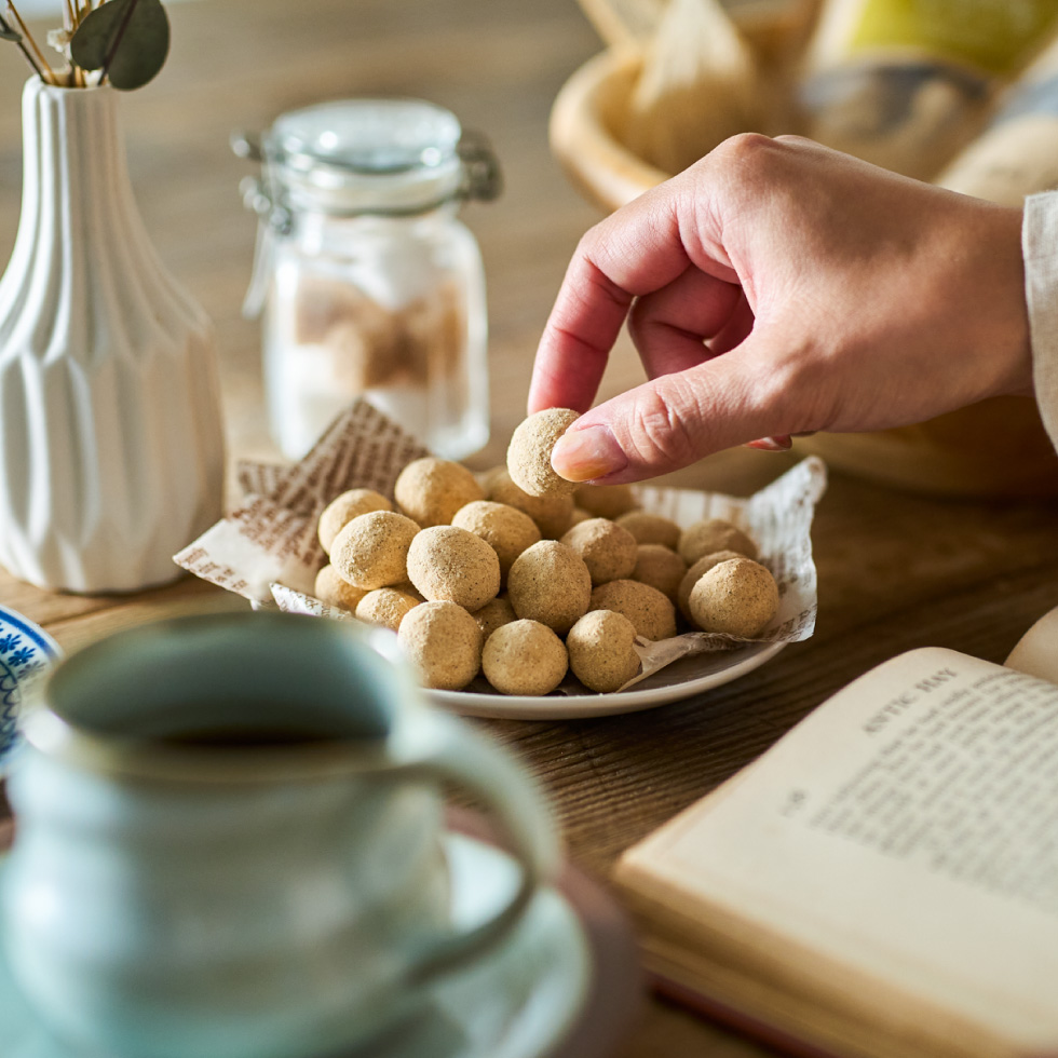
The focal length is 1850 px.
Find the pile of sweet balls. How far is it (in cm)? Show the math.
Position in the image: (532, 570)
Edge pixels: (325, 551), (775, 593)
Apparent size = √((775 - 325)² + (593 - 551)²) = 452 px
Actual size ≈ 10.9 cm
Distance from the camera = focal length · actual size / apparent size = 1850 · 10.9 / 452 = 44.6 cm
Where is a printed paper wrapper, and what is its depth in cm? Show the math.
Position in the image: (380, 455)
Edge pixels: (180, 552), (812, 563)
Apparent size = √((812 - 180)² + (563 - 552)²) = 632 px
Actual size ≈ 16.3 cm
Distance from the camera = focal length · actual size / apparent size = 1850 · 16.3 / 632 = 47.7 cm
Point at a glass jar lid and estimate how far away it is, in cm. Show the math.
Position in the image: (371, 158)
Edge pixels: (263, 153), (494, 162)
Apparent size = √((494 - 263)² + (162 - 153)²) = 231 px
Actual size ≈ 6.9 cm
Distance from the camera = focal length · actual size / apparent size = 1850 · 6.9 / 231 = 55.3 cm
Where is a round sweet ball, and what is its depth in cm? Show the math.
Position in the image: (453, 567)
Edge pixels: (411, 545), (499, 589)
Apparent size = √((499 - 411)² + (589 - 545)²) = 98 px
Actual size ≈ 2.3 cm
Distance from the camera = focal length · actual size / apparent size = 1850 · 2.3 / 98 = 43.4 cm
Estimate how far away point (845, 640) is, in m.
0.470
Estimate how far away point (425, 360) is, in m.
0.560
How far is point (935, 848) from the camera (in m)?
0.356
